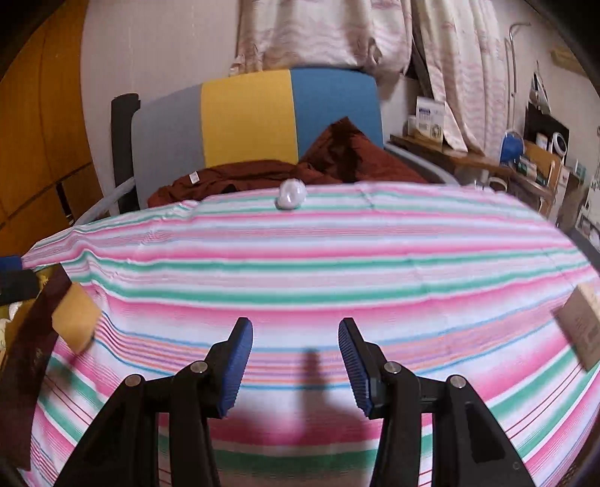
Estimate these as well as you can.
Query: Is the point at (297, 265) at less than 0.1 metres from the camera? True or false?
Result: false
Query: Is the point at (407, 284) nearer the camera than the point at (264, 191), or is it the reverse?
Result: point at (407, 284)
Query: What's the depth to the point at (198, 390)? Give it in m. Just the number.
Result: 0.065
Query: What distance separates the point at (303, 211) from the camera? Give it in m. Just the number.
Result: 0.331
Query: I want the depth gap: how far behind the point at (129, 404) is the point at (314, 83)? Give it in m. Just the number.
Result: 0.675
